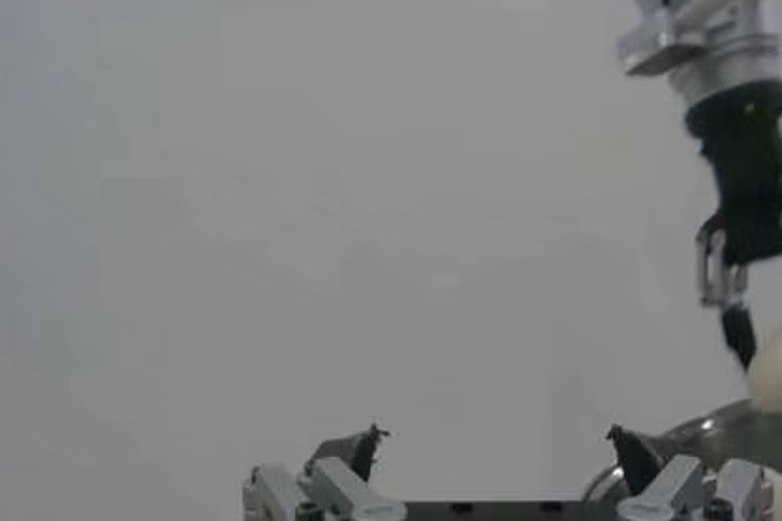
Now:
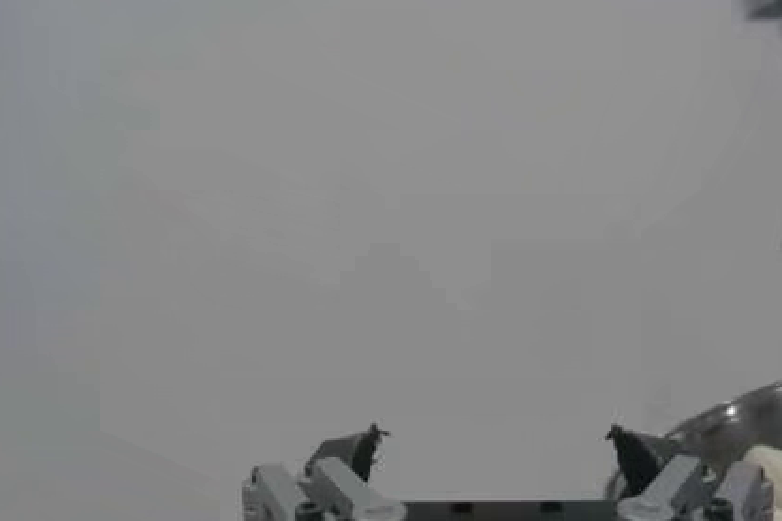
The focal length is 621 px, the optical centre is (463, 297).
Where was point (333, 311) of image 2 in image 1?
[313, 316]
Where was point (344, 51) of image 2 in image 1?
[330, 56]
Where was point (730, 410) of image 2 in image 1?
[706, 424]
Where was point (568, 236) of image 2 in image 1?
[550, 245]
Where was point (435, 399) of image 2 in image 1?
[413, 407]
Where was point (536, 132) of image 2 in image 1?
[520, 141]
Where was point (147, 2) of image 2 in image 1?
[130, 0]
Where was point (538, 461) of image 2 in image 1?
[516, 471]
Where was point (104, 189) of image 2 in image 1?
[81, 187]
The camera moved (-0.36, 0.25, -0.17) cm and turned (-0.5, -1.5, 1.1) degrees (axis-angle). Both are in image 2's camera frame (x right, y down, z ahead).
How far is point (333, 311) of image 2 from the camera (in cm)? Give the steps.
Match in image 1: (313, 316)
Lens distortion: small
Corrected for the turn = (313, 316) rotated by (0.5, 1.5, -1.1) degrees = (330, 313)
Disparity in x = 330 - 333 = -3 px, too small to triangulate
Depth by eye: about 67.4 cm
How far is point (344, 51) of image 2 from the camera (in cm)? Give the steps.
Match in image 1: (330, 56)
Lens distortion: small
Corrected for the turn = (330, 56) rotated by (0.5, 1.5, -1.1) degrees = (342, 53)
Disparity in x = 342 - 344 = -2 px, too small to triangulate
Depth by eye: about 68.9 cm
